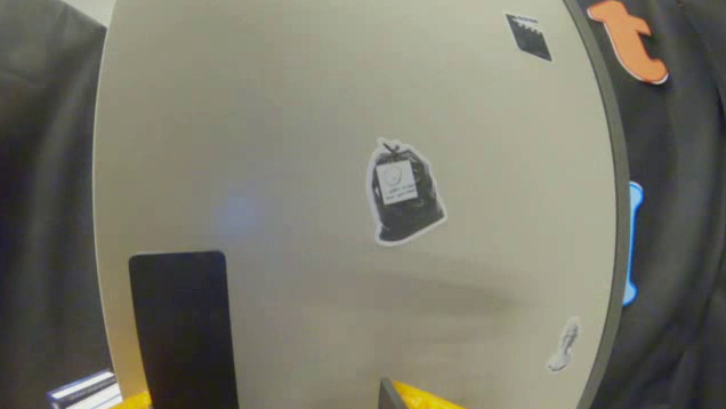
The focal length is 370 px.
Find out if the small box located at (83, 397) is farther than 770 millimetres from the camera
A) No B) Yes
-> A)
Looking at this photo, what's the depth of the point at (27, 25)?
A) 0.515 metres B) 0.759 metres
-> A)
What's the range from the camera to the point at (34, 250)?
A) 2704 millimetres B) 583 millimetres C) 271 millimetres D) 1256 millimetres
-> B)
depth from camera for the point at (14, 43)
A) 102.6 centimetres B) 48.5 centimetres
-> B)
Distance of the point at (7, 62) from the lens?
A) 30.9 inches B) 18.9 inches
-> B)
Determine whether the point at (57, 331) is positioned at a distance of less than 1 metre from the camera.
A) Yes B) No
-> A)
